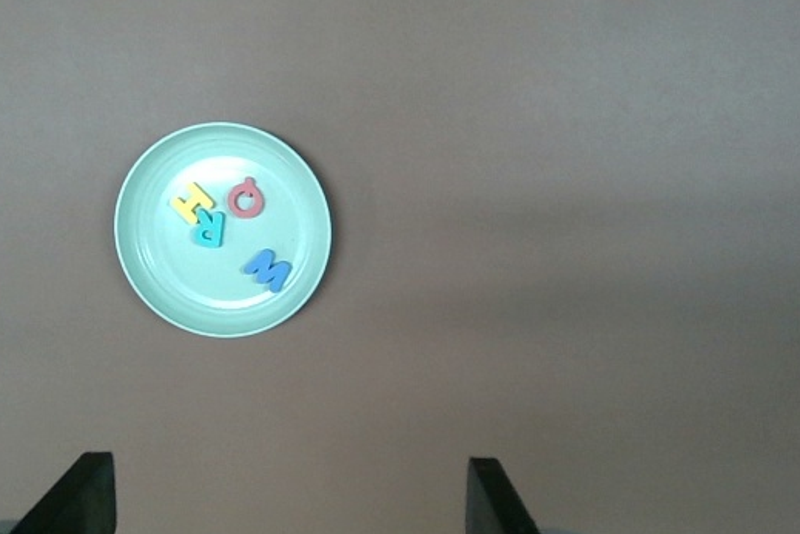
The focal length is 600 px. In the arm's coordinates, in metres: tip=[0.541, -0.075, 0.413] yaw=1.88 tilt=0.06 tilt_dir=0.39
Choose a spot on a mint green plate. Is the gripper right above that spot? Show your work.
Mint green plate: at (235, 289)
Spot straight below the gripper: (317, 264)
Offset right in the picture: about -0.080 m
Offset up in the picture: about -0.025 m
Picture right, in the arm's axes = (cos(yaw), sin(yaw)) = (cos(1.88), sin(1.88)) = (-0.304, 0.953)
Picture up, in the arm's axes = (-sin(yaw), cos(yaw)) = (-0.953, -0.304)
Move = offset right * picture right + offset up * picture up = -0.080 * (-0.304, 0.953) + (-0.025) * (-0.953, -0.304) = (0.048, -0.069) m
Goal = tip + move = (0.541, -0.075) + (0.048, -0.069) = (0.589, -0.144) m
Length of the move = sqrt(0.048^2 + (-0.069)^2) = 0.084 m
Lined up (within 0.02 m)? 0.084 >= 0.02, so no
